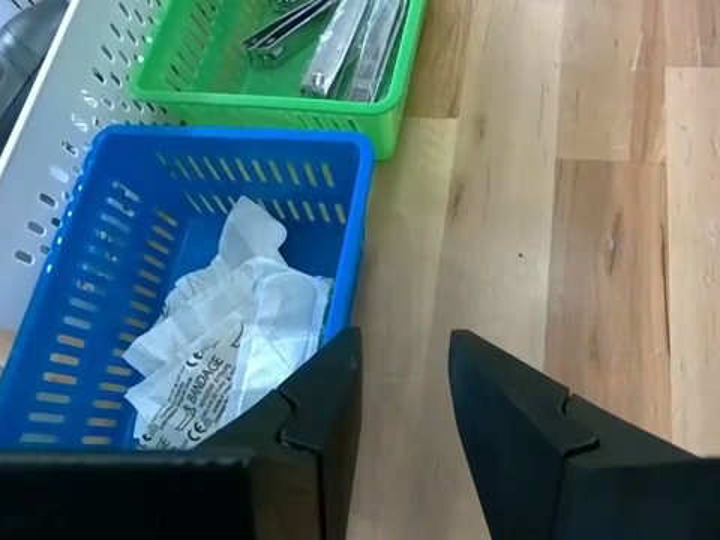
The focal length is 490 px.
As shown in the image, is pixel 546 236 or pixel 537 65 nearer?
pixel 546 236

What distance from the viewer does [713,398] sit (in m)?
0.168

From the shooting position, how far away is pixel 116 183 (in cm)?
19.5

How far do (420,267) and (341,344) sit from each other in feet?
0.380

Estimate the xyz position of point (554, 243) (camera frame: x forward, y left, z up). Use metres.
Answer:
(0.199, -0.080, 0.011)

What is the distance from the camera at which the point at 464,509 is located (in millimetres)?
172

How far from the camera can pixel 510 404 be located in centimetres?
7.2

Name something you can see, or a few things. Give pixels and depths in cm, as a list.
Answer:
- blue tray (59, 345): 17.6 cm

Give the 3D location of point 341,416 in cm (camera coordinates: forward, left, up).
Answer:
(7.3, 0.3, -2.2)

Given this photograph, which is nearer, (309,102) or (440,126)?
(309,102)

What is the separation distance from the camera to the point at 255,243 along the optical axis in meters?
0.203

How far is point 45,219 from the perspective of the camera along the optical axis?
173mm

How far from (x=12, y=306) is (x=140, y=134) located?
0.076 metres

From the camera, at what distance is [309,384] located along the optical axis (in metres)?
0.077

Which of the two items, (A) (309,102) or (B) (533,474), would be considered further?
(A) (309,102)

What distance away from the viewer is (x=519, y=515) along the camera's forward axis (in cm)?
7.1

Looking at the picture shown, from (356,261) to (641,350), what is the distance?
4.44 inches
